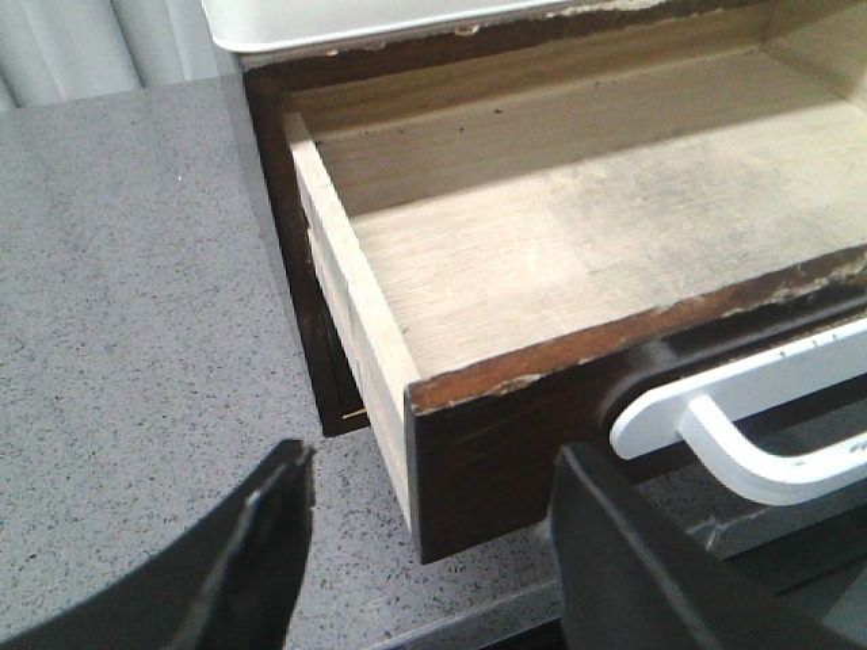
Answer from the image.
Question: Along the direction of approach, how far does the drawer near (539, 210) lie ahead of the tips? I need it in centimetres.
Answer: 21.7 cm

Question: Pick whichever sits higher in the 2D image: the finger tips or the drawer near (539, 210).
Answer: The drawer near (539, 210)

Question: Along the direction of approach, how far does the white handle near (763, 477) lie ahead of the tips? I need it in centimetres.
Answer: 4.2 cm

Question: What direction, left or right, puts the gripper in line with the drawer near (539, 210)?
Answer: Right

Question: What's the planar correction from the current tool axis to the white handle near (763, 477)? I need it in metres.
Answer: Right 0.082 m and down 0.028 m

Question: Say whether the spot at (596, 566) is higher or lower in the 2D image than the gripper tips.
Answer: Lower

